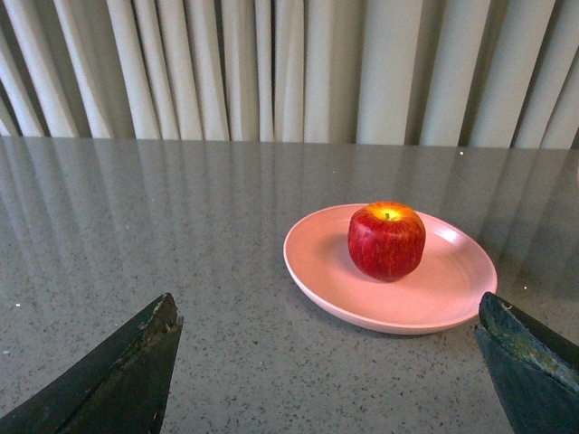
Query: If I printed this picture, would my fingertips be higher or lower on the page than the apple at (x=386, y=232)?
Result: Lower
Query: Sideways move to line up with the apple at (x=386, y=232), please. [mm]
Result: 75 mm to the right
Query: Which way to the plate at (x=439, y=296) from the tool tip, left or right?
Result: Right
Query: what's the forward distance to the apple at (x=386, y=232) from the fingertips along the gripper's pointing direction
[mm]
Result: Around 187 mm
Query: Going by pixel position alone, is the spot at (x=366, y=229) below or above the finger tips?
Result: Above
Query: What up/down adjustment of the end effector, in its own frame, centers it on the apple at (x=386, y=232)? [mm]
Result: 94 mm down
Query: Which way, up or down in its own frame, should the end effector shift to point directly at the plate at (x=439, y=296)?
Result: Down
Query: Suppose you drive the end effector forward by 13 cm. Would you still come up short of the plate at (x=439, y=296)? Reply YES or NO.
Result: YES
